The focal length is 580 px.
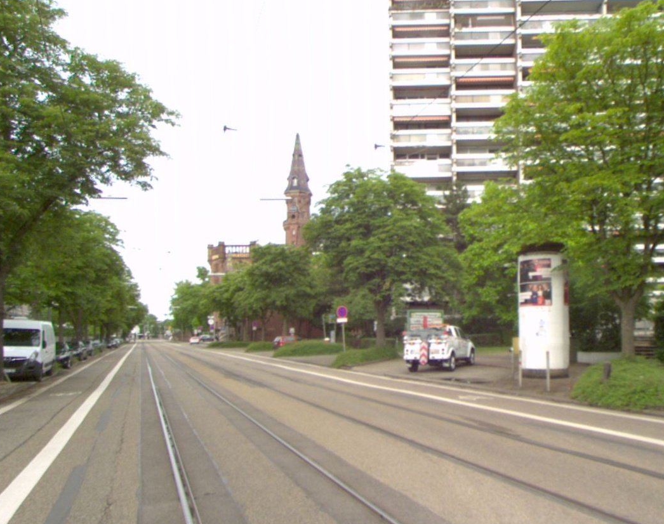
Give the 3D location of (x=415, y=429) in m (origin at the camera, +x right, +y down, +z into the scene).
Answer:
(1.47, 2.88, 9.62)

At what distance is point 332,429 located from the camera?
385 inches

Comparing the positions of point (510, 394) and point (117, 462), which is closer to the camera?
point (117, 462)

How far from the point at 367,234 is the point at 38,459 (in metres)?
24.7

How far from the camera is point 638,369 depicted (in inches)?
497

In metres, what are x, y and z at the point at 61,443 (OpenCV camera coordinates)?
(-4.27, 2.95, 9.74)

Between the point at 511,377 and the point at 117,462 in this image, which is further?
the point at 511,377

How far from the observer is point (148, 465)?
7621mm

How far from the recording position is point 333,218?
31.4 metres

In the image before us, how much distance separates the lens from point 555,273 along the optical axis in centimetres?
1686

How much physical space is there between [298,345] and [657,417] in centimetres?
3343

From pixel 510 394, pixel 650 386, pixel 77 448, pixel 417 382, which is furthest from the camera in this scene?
pixel 417 382

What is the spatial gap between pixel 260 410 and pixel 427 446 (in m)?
5.52

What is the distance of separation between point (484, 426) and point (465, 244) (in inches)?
1446

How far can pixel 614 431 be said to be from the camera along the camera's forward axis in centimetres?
867

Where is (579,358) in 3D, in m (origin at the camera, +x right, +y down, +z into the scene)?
(10.28, 3.92, 22.37)

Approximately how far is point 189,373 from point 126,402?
10.5 meters

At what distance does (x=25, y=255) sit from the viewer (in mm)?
24539

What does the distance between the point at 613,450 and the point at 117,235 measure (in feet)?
161

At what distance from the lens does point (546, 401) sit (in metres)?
12.9

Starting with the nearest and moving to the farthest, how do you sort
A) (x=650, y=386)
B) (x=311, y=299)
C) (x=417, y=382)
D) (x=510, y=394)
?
(x=650, y=386)
(x=510, y=394)
(x=417, y=382)
(x=311, y=299)

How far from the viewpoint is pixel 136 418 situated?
39.5 feet

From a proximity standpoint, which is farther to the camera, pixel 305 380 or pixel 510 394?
pixel 305 380
